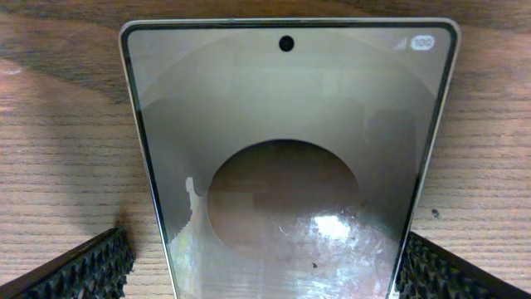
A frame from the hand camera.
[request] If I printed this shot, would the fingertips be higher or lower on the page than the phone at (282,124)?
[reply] lower
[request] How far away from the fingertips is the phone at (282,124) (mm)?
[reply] 46 mm
